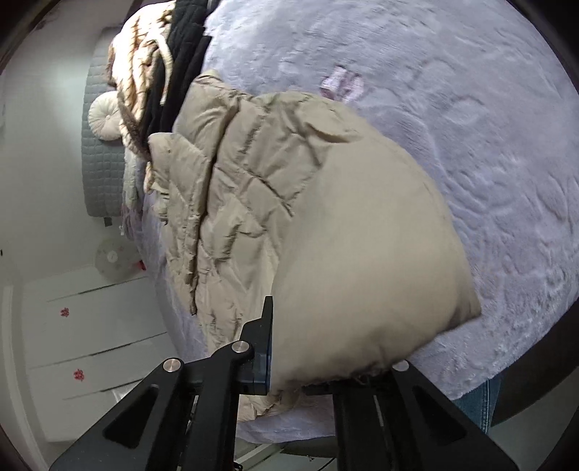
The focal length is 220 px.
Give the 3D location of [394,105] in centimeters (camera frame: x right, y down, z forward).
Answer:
(8.0, -10.2, 12.5)

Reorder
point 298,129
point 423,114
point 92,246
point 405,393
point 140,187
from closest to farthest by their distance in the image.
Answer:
point 405,393
point 423,114
point 298,129
point 140,187
point 92,246

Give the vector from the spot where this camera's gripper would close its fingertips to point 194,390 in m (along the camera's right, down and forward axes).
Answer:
(-0.034, 0.015, -0.066)

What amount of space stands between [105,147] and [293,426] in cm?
187.0

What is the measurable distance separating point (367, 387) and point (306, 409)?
0.28 meters

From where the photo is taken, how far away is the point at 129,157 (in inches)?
36.67

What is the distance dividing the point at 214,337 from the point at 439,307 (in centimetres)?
44.8

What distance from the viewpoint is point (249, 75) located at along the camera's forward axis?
241 millimetres

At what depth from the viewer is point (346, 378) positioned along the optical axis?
0.06m

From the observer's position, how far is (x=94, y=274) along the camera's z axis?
1.79m

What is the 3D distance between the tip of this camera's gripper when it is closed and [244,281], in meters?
0.13

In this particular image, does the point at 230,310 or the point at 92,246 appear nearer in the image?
the point at 230,310

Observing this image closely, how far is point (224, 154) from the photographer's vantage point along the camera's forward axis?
0.26 m

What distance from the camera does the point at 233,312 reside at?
0.30 metres

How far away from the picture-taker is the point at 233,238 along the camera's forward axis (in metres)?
0.26

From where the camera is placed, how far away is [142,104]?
0.42m

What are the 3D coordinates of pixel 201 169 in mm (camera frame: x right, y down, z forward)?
(-119, -110, 289)

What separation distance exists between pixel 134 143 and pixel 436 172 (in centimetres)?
70.6

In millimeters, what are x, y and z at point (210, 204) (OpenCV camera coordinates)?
(-110, -61, 316)

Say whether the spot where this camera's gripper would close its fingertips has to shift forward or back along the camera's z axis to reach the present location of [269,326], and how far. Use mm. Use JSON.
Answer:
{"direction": "back", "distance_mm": 40}

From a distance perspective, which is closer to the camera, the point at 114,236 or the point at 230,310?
the point at 230,310

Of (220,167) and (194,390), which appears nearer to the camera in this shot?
(194,390)

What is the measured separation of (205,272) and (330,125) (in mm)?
324

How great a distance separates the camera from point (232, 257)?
10.77 inches

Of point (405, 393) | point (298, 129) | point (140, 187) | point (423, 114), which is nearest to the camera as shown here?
point (405, 393)

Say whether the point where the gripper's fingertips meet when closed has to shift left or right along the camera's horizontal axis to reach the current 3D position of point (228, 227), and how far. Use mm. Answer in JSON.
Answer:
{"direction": "left", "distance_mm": 69}

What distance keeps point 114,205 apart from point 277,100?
2.00 metres
